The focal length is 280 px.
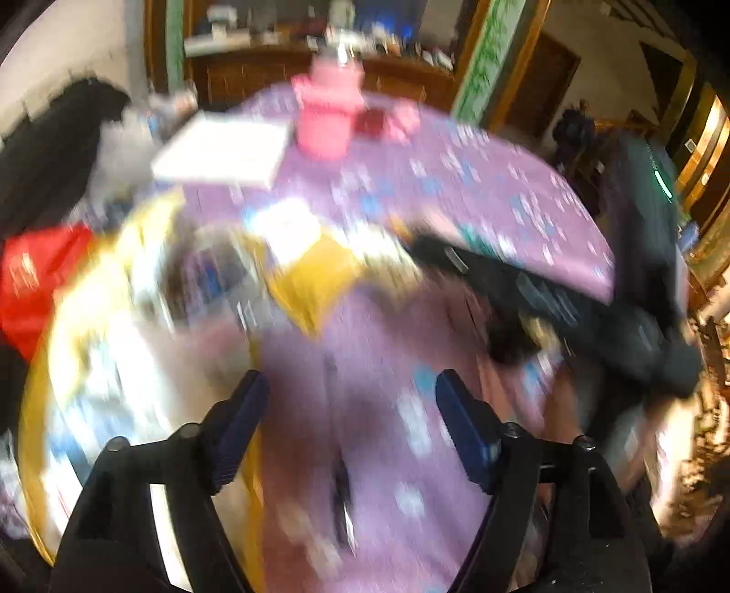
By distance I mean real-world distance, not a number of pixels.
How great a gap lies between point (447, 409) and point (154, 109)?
4.209ft

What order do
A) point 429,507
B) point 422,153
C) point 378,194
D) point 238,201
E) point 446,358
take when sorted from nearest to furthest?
point 429,507
point 446,358
point 238,201
point 378,194
point 422,153

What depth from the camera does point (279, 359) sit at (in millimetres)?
213

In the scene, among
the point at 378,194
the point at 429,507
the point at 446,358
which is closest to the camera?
the point at 429,507

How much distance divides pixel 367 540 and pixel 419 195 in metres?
0.399

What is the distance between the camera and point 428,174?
414mm

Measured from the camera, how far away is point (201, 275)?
0.181m

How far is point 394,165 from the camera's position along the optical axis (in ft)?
1.341

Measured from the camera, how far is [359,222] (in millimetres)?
311

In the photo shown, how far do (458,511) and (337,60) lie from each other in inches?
19.47

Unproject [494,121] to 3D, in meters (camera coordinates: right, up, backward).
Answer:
(0.709, 0.878, -1.054)

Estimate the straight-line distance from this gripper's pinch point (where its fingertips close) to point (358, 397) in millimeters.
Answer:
88

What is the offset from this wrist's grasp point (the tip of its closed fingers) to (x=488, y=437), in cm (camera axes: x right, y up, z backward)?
(4.1, -0.6, 6.2)

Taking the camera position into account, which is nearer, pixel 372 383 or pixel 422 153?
pixel 372 383

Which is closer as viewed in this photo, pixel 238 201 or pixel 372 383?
pixel 372 383

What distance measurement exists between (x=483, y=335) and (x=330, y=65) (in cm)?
37.2

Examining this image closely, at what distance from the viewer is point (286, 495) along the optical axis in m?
0.157

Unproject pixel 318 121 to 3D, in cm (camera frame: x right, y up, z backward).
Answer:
(-4.6, 24.7, -33.4)

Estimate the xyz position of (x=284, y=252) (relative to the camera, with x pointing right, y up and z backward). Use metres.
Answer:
(-0.065, 0.045, -0.265)

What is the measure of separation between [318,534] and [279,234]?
0.887 ft

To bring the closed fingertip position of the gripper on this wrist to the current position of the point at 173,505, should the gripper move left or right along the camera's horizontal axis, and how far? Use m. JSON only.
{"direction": "left", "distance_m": 0.042}

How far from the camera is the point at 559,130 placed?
2111 millimetres

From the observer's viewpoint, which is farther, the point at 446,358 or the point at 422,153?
the point at 422,153

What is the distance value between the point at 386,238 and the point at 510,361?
0.571 ft

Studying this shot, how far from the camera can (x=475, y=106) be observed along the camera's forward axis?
42.42 inches

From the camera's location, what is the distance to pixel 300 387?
20.4 centimetres

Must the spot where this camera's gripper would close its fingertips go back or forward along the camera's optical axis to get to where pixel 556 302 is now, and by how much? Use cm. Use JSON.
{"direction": "back", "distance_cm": 4.9}
